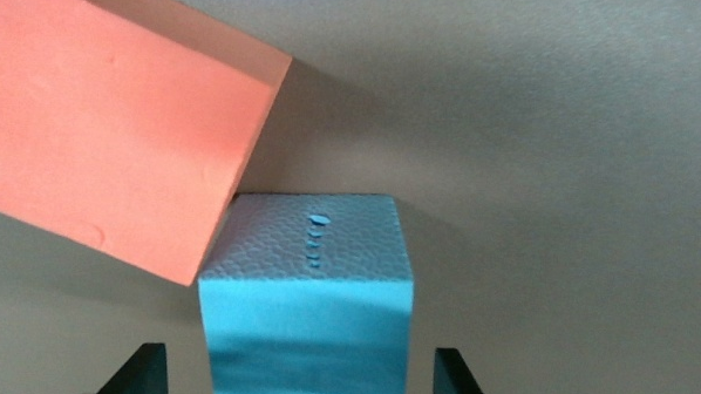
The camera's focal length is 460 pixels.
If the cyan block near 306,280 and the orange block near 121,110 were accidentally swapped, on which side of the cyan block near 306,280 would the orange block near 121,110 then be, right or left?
right
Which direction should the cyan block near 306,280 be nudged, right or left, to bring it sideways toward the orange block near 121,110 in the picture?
left
